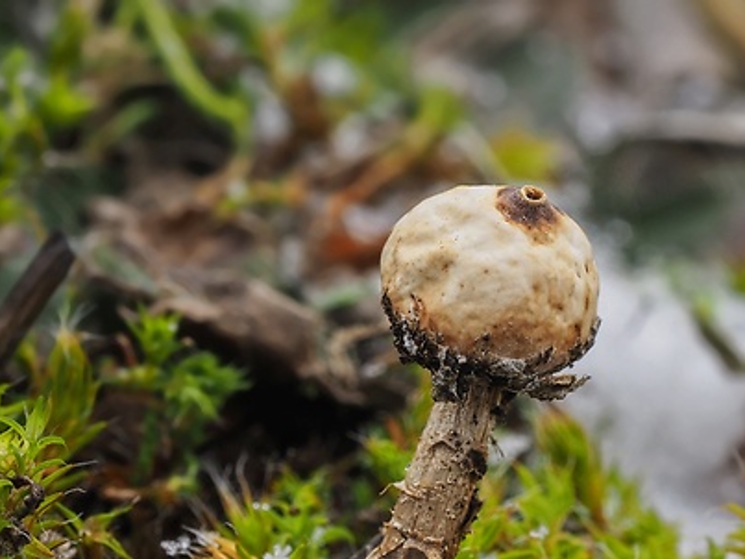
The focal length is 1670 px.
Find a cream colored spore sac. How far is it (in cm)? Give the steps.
Position in the image: (490, 282)
Opposite edges: (381, 260), (596, 306)
Size in pixels = sqrt((596 - 381)**2 + (306 - 260)**2) = 220 px
Real size ~ 1.2 cm
Depth = focal length * real size / size in pixels = 1670 * 1.2 / 220 = 9.1 cm
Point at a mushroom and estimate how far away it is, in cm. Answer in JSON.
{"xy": [479, 356], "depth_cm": 9.0}
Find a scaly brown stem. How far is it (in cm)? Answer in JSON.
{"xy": [415, 550], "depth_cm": 9.5}
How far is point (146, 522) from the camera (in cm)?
11.0
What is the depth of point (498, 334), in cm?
8.9
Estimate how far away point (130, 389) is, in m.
0.117
